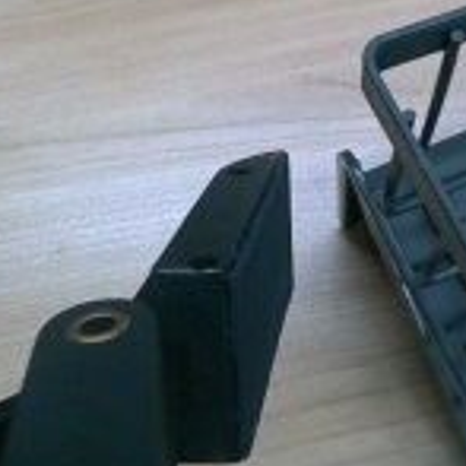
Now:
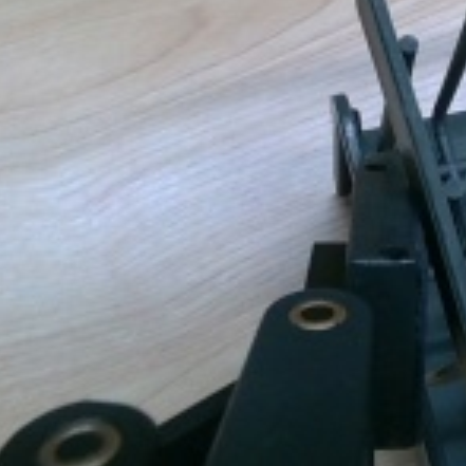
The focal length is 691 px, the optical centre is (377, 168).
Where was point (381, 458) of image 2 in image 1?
out of view
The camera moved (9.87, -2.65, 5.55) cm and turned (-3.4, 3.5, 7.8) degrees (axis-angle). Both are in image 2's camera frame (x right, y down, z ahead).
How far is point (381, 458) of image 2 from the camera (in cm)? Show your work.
Match in image 1: out of view, so can't triangulate
Depth by eye ≈ 16.8 cm
